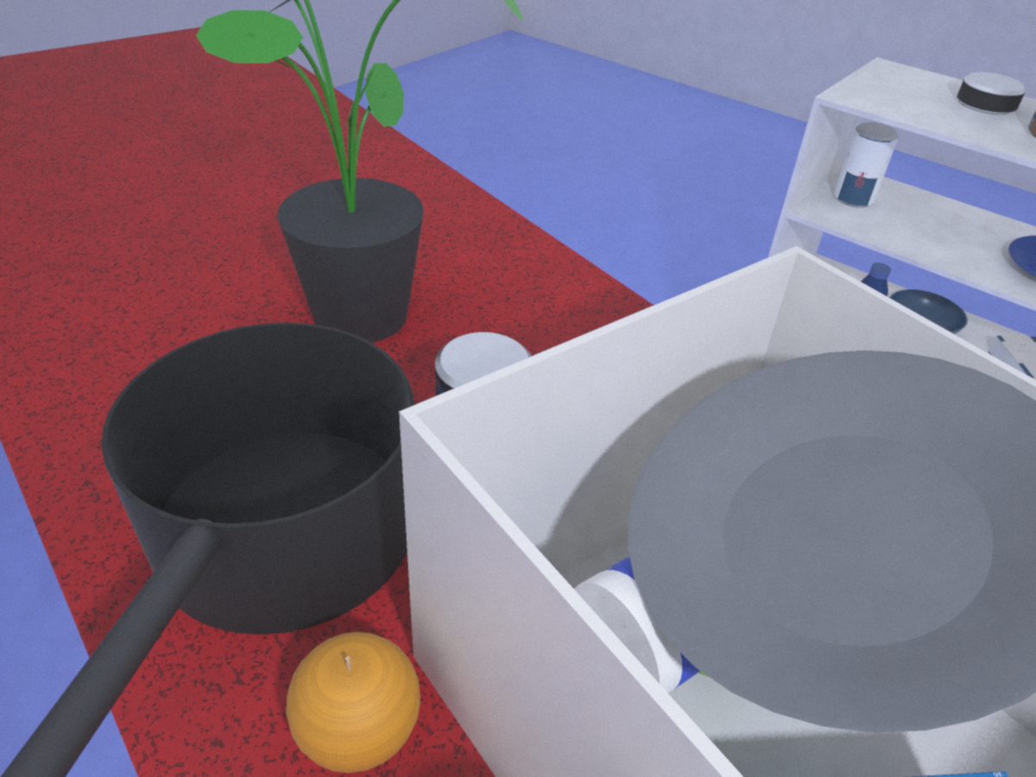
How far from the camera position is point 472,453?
1.432 feet

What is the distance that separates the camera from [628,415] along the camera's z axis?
0.515 meters

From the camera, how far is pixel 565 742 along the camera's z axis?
0.367m

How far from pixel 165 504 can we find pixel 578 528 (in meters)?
0.316

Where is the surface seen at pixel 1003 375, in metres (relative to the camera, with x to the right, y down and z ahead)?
(0.268, -0.007, 0.444)

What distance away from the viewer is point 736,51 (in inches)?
143.42

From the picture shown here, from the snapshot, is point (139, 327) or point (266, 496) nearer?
point (266, 496)

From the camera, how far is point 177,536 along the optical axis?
1.564ft

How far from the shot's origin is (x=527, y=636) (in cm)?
36.0

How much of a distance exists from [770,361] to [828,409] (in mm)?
137

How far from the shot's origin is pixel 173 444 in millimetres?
611

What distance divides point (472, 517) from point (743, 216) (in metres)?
2.749

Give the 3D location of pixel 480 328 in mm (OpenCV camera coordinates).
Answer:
(-38, -61, 815)

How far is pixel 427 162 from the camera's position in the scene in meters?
1.094

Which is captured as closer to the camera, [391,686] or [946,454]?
[946,454]

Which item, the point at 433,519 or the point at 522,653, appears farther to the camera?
the point at 433,519

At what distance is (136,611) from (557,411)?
0.243m
